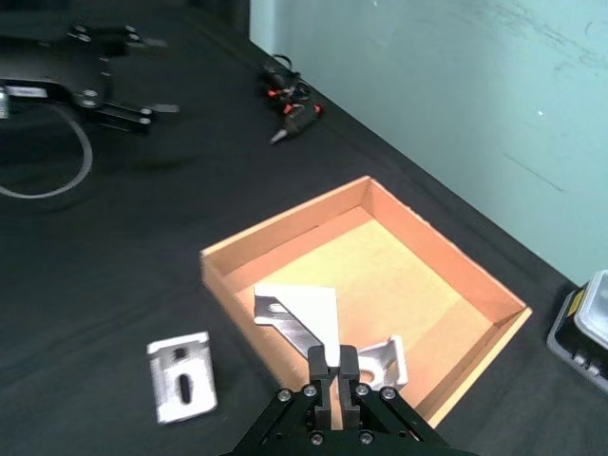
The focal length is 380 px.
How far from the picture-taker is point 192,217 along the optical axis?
370 mm

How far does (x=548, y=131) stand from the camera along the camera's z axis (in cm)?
61.1

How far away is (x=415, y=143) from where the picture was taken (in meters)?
0.82

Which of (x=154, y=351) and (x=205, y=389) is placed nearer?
(x=154, y=351)

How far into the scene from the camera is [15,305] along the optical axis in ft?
0.91

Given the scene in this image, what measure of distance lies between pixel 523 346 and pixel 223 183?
0.34 meters

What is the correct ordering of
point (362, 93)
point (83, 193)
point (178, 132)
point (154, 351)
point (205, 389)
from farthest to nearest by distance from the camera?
point (362, 93) → point (178, 132) → point (83, 193) → point (205, 389) → point (154, 351)

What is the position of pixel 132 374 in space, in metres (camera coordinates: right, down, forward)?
(-0.120, 0.103, 0.261)

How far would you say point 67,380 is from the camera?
0.25 m

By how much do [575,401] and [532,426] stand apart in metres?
0.06

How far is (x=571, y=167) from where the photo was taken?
1.985 ft

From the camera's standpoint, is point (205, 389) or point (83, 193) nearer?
point (205, 389)

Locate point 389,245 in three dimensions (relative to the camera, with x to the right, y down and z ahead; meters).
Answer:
(0.090, 0.018, 0.392)

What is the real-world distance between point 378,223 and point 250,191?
145 millimetres

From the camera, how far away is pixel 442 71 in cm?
71.4

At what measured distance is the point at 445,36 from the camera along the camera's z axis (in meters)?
0.68

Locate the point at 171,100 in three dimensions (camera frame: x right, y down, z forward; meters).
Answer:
(-0.178, -0.173, 0.502)

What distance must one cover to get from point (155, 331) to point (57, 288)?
87 millimetres

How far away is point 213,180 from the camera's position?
1.352 ft

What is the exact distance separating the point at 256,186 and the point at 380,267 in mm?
162

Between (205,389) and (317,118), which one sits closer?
(205,389)

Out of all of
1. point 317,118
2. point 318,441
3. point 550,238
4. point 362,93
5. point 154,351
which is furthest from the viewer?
point 362,93

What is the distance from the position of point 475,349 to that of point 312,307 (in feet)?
0.76
